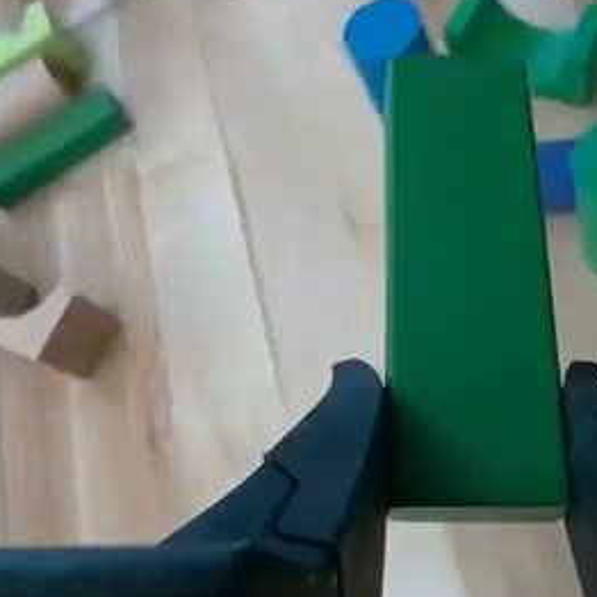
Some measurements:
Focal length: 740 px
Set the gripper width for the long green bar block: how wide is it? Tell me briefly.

Width-wise, the long green bar block comes in at 23 millimeters.

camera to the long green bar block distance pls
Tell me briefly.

The long green bar block lies at roughly 105 millimeters from the camera.

